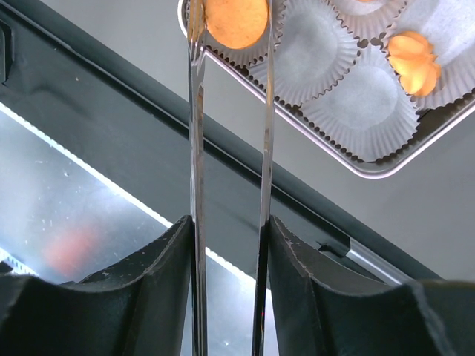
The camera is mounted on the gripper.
The location of the irregular orange cookie at pixel (x=413, y=62): how do I move the square silver tin at pixel (x=371, y=173) there, using the camera's left/right, up/down and forward/back? [centimeters]
1.3cm to the right, 6.5cm up and 2.7cm back
Is the irregular orange cookie at pixel (x=413, y=62) more than 4cm wide?
no
